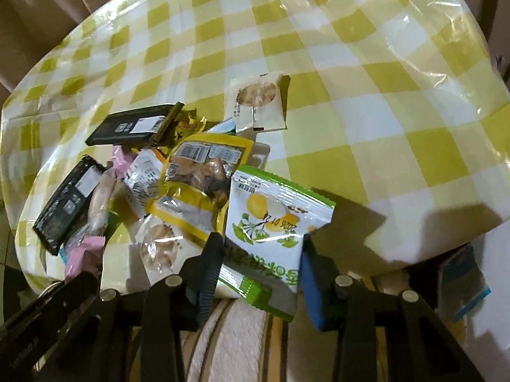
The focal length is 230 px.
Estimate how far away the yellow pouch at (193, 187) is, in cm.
19.6
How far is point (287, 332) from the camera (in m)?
0.11
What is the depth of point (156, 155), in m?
0.20
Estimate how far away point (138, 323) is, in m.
0.07
